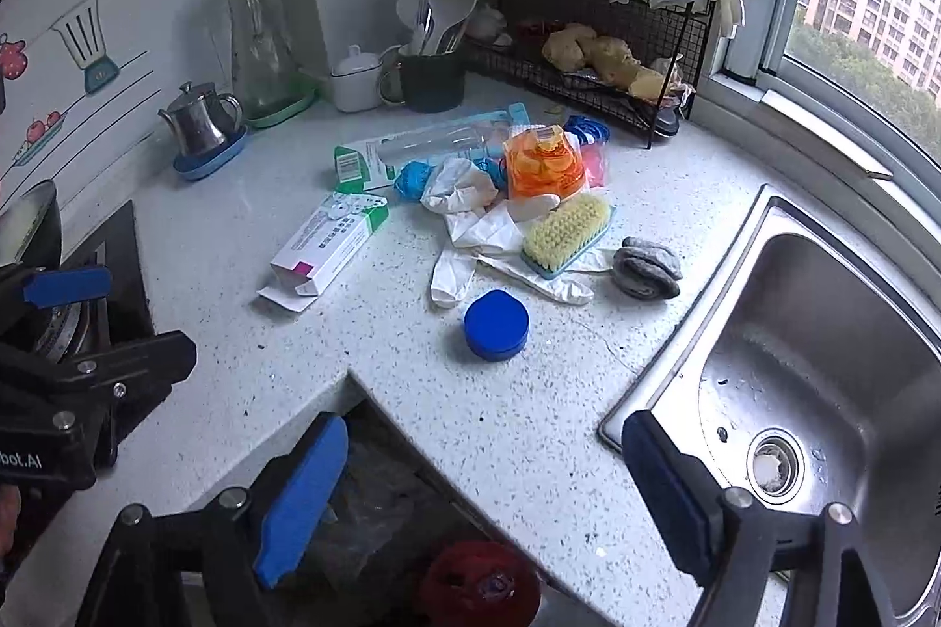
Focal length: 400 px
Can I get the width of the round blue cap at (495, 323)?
Roughly 4.7 cm.
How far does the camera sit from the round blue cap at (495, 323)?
26.5 cm.
